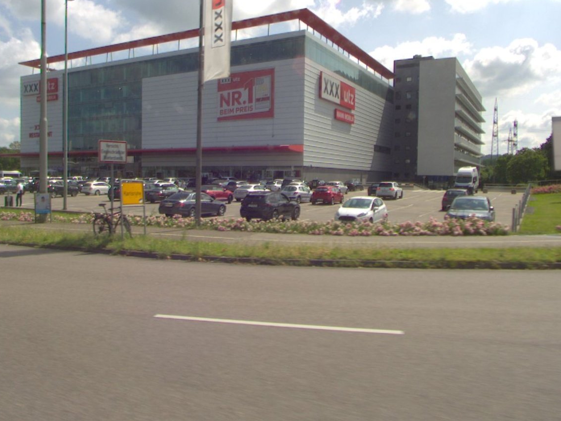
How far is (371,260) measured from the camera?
10.2 meters

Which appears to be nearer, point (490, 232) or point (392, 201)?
point (490, 232)

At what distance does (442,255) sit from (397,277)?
6.02 ft

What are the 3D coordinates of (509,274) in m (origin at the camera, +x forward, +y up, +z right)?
(8.94, -1.06, 3.93)

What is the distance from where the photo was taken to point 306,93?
79755 mm

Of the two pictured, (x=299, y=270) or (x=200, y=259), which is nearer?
(x=299, y=270)

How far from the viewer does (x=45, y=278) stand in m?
8.14

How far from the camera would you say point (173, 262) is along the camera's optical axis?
1025 cm

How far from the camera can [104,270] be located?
29.9ft

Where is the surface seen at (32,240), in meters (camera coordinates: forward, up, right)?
(13.83, -0.86, -7.39)

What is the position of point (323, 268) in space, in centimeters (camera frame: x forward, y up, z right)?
(965, -109, 82)

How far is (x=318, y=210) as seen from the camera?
33.8m

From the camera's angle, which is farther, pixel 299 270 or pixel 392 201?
pixel 392 201

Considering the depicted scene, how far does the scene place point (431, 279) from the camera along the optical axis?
27.7 feet

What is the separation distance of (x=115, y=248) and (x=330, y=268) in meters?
5.79

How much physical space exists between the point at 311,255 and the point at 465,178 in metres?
59.0

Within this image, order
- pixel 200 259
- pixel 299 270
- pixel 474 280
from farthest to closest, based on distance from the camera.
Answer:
pixel 200 259, pixel 299 270, pixel 474 280

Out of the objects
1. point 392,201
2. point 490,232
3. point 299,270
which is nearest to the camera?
point 299,270

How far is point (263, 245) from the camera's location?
1171 cm

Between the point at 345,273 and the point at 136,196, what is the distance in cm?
688

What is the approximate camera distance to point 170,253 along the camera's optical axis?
1152cm

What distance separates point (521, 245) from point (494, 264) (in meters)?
1.97

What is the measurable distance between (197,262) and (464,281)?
526cm
